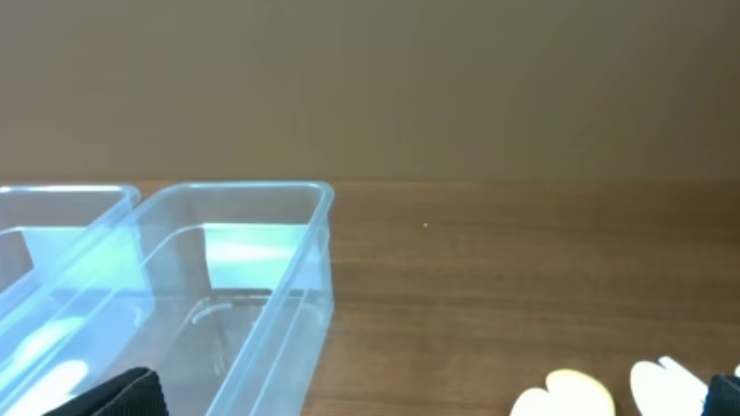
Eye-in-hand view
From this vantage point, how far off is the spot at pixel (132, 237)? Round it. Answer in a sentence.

The spot at pixel (132, 237) sits about 0.40 meters away.

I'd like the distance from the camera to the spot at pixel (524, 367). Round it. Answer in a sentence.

I'd estimate 0.35 meters.

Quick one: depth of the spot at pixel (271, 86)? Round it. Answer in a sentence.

The camera is 0.61 meters from the spot at pixel (271, 86).

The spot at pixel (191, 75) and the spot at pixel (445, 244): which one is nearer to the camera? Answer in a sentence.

That's the spot at pixel (445, 244).

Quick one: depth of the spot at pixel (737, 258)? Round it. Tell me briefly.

Close to 0.43 meters.

